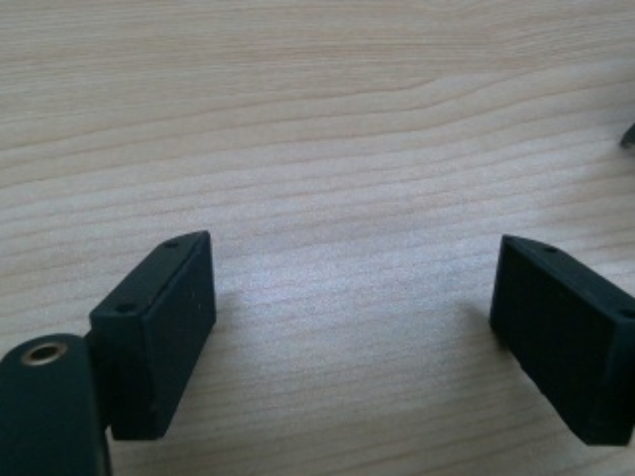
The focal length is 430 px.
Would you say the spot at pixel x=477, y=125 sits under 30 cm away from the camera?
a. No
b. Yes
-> b
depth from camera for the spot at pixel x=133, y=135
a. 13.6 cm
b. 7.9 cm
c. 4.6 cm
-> a
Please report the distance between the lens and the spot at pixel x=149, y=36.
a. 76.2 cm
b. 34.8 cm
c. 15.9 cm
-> c
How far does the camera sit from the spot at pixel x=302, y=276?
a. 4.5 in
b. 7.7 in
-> a
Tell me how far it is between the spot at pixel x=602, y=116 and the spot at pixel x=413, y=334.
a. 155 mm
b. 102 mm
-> b
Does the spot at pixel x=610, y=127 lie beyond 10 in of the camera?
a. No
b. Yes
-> a
